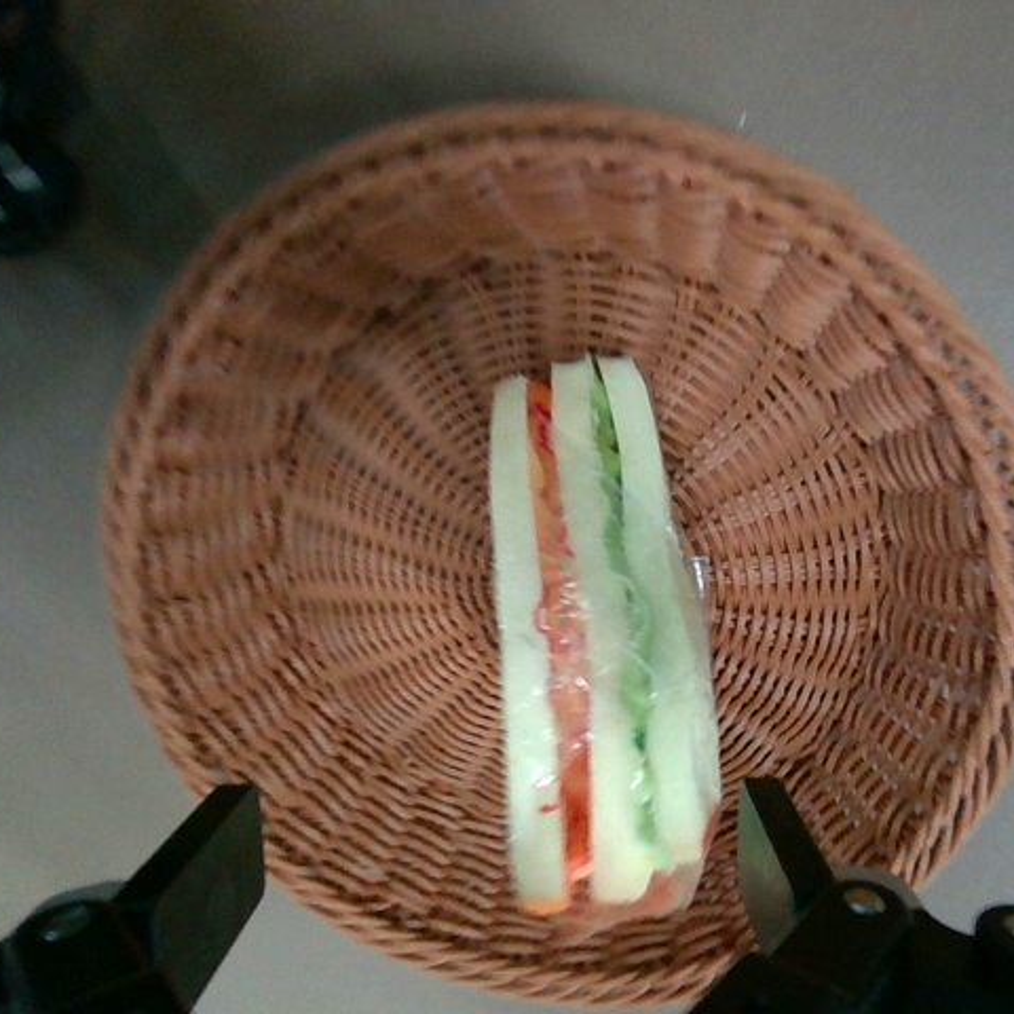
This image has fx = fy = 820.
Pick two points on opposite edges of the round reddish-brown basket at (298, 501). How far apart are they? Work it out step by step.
Actual span ~ 28.4 cm
Opposite edges: (165, 748), (979, 340)
Span in the image = sqrt((979 - 165)**2 + (748 - 340)**2) = 911 px
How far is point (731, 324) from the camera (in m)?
0.252
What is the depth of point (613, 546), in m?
0.218
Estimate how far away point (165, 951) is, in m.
0.106
